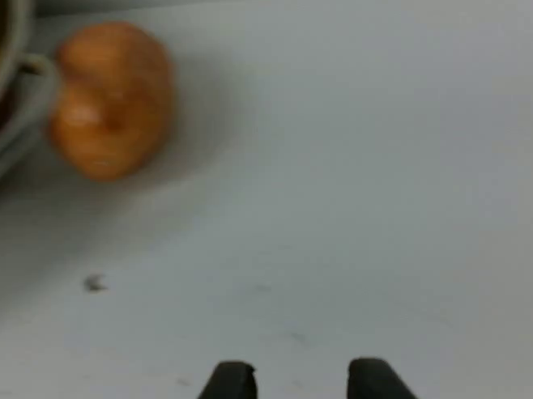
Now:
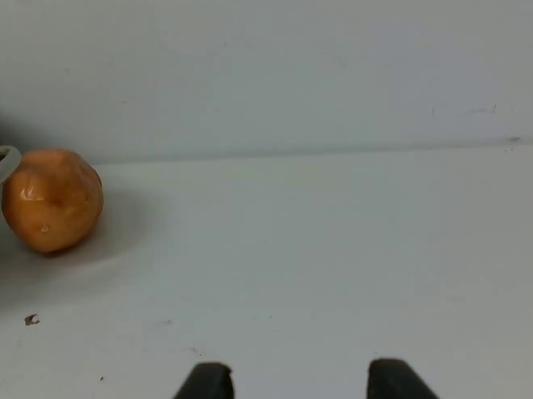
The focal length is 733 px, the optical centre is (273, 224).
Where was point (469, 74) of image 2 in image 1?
out of view
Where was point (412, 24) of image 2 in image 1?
out of view
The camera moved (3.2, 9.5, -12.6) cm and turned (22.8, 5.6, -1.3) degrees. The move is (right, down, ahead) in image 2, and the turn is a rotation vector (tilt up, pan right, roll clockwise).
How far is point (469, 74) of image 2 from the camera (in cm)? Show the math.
Same point in image 1: out of view, so can't triangulate
Depth by eye: about 52.7 cm
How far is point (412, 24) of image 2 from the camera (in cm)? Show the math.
Same point in image 1: out of view, so can't triangulate
Depth by eye: about 50.6 cm
